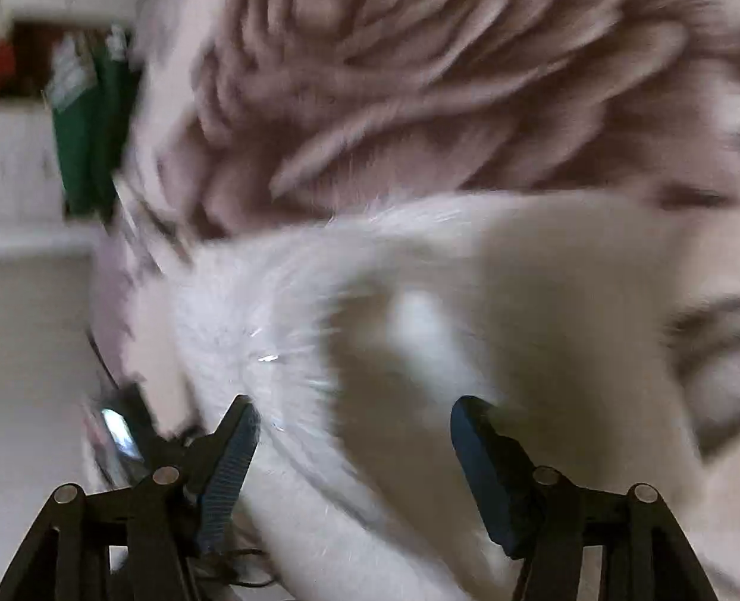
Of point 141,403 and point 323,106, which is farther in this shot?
point 141,403

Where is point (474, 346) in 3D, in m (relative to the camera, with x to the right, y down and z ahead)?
(0.057, 0.025, 0.194)

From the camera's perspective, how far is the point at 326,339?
24.5 cm

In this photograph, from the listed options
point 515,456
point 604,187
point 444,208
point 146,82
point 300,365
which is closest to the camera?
point 515,456

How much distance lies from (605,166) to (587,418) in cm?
12.8

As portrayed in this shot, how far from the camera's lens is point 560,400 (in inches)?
6.71

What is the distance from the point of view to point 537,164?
165 mm

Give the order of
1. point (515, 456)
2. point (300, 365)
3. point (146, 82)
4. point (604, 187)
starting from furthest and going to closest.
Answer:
point (146, 82)
point (300, 365)
point (604, 187)
point (515, 456)

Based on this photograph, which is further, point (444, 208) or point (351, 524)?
point (351, 524)

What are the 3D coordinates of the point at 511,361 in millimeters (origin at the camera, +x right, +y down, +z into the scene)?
(75, 32, 184)

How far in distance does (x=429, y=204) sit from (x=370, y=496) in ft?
0.662

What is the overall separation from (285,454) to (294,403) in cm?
5.7

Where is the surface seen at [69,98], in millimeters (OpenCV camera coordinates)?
(-524, -364, 413)

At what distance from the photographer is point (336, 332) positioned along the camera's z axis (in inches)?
9.48

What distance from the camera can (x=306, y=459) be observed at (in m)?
0.267

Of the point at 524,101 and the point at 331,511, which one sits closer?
the point at 524,101

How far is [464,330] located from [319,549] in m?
0.255

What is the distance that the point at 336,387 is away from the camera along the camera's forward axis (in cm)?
24.5

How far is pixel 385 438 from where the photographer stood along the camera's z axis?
0.232 meters

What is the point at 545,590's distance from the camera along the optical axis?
4.0 centimetres

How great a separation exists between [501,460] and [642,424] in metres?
0.129

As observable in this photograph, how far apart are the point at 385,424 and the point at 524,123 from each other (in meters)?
0.198

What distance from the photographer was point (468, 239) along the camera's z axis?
19.0 centimetres
